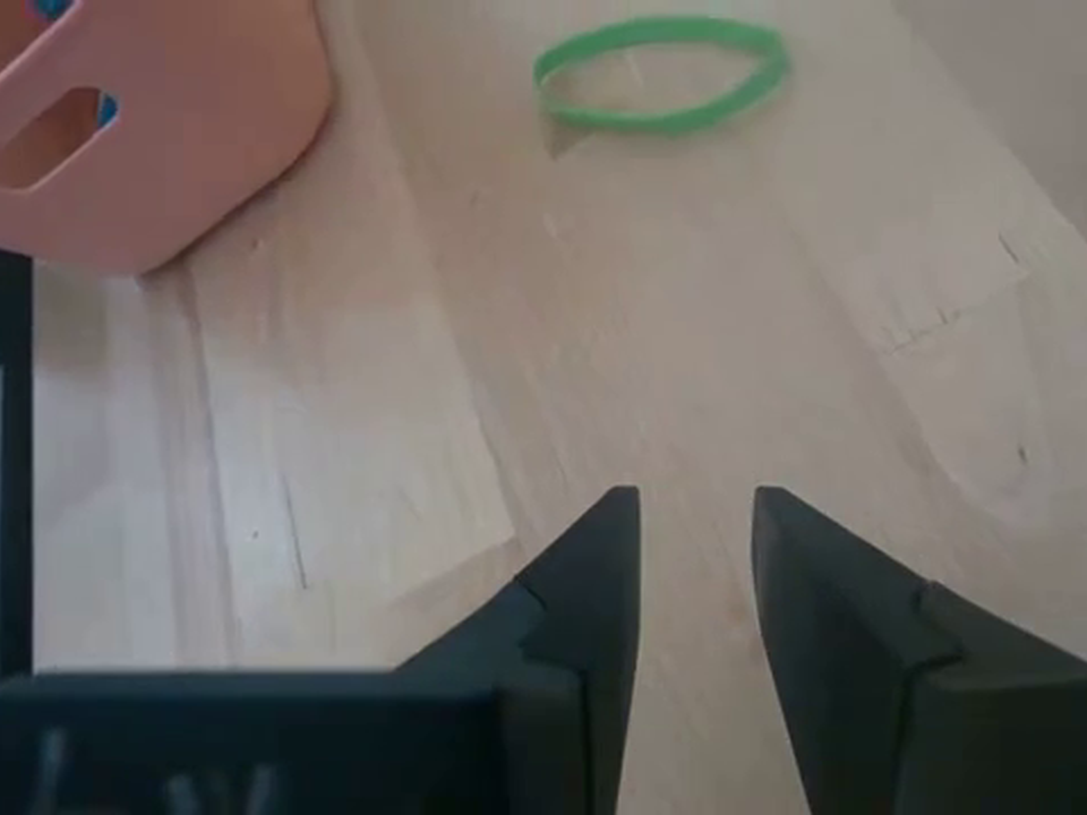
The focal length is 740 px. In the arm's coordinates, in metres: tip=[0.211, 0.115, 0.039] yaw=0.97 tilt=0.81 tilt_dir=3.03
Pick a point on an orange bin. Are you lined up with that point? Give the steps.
Orange bin: pixel (89, 193)
Where the gripper would land if it went straight down: (789, 565)
Offset right in the picture ≈ -0.198 m
Offset up in the picture ≈ 0.117 m
Picture right, in the arm's axes = (cos(yaw), sin(yaw)) = (cos(0.97), sin(0.97)) = (0.565, 0.825)
Picture up, in the arm's axes = (-sin(yaw), cos(yaw)) = (-0.825, 0.565)
Move = offset right × picture right + offset up × picture up = -0.198 × (0.565, 0.825) + 0.117 × (-0.825, 0.565) = (-0.208, -0.097) m
New position = tip + move = (0.211, 0.115) + (-0.208, -0.097) = (0.003, 0.018) m
Distance to move = √((-0.208)² + (-0.097)²) = 0.230 m
Lined up (within 0.02 m)? 0.230 ≥ 0.02, so no
